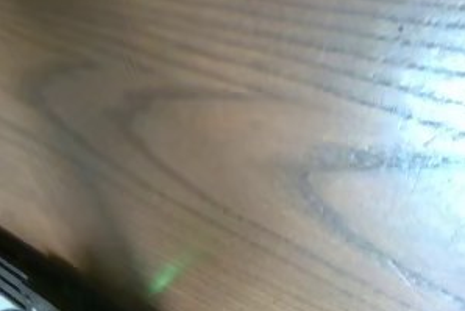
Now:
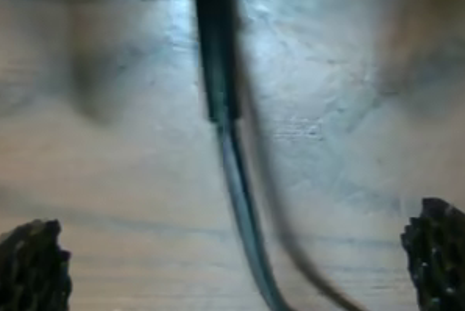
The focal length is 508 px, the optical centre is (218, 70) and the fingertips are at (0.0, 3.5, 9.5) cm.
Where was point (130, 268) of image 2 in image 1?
[387, 301]
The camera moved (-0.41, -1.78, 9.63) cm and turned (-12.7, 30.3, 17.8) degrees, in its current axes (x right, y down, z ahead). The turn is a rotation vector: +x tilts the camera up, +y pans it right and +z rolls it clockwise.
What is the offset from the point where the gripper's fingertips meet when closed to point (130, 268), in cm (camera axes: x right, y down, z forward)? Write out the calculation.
Match in image 1: (387, 301)
Lens distortion: small
With the camera's turn undone = (387, 301) rotated by (12.7, -30.3, -17.8) degrees = (151, 152)
Shift in y = 152 - 268 = -116 px
Pixels from centre = 152 - 70 = 82 px
Depth = (focal length × move down - pixels from centre × move ahead) / shift = (508 × (-1.78) - 82 × 9.63) / (-116) = (-904.24 - 789.66) / (-116) = -1693.9 / (-116) = 14.6 cm
Right of the camera = (x - centre x) × depth / focal length = (130 - 218) × 14.6 / 508 = -2.5 cm
Down from the camera = (y - centre y) × depth / focal length = (268 - 70) × 14.6 / 508 = 5.7 cm
Offset = (right, down, depth) - fingertips = (-2.5, 5.7, 14.6) - (0.0, 3.5, 9.5) = (-2.5, 2.2, 5.1) cm
Between the fingers? no
